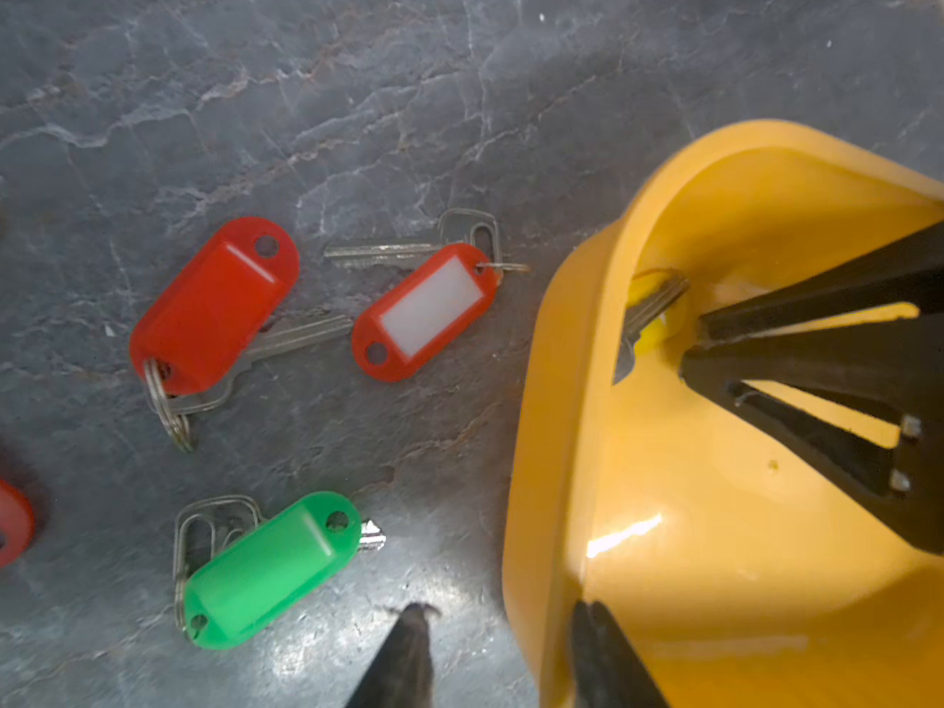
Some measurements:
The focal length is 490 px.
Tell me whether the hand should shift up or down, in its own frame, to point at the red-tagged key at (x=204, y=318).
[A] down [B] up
B
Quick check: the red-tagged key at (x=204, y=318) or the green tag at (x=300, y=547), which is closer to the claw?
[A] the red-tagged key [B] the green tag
B
